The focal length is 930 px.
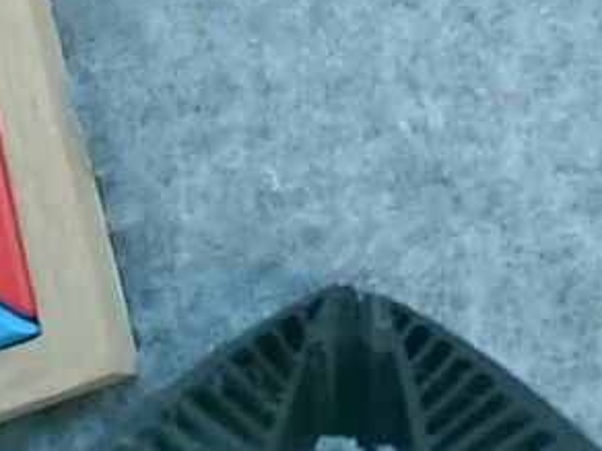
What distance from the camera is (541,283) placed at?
0.140 metres

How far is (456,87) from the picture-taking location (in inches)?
5.80

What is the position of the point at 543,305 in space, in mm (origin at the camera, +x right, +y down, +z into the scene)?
(37, 12, 140)

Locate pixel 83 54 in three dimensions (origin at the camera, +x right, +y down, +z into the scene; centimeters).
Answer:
(-3.8, -3.0, 16.5)

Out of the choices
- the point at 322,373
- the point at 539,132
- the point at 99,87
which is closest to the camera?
the point at 322,373

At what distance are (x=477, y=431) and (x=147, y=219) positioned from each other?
7.7cm

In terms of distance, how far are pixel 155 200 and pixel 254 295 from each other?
0.024m

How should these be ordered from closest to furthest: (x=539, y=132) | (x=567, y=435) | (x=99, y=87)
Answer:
(x=567, y=435) < (x=539, y=132) < (x=99, y=87)

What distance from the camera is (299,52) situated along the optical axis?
0.155 m

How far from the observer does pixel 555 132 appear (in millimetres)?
142

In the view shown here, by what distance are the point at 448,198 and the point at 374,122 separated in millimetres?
18

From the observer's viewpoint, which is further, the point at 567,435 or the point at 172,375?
the point at 172,375

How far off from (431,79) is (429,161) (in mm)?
14

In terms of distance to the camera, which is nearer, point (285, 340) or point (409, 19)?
point (285, 340)

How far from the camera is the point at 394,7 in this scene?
15.2cm

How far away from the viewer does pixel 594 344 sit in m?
0.137

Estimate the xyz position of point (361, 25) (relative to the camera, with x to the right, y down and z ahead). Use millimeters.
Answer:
(10, -33, 153)

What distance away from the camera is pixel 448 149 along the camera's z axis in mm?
146

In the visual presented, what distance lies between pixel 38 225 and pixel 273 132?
0.129 feet

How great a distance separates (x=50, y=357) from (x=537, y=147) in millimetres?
82

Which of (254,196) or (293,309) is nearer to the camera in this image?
(293,309)

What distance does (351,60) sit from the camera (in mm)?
152

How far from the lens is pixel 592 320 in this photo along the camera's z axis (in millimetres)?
137
